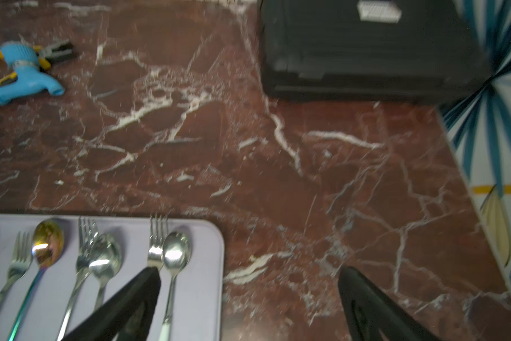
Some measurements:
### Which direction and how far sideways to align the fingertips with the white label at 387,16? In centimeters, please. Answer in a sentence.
The arm's lateral step to align the jaws with the white label at 387,16 is 23.7 cm to the right.

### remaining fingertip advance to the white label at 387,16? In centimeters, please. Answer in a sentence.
The fingertips would draw even with the white label at 387,16 after a forward move of 34.1 cm.

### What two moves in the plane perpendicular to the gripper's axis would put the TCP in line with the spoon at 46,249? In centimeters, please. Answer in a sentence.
In gripper coordinates, pointing the fingers straight at the spoon at 46,249 calls for a shift of 25.3 cm to the left and 10.4 cm down.

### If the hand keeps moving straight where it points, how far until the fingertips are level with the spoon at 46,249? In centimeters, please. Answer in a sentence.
Ignoring sideways offset, the spoon at 46,249 is ahead of the fingertips along the tool axis by 10.6 cm.

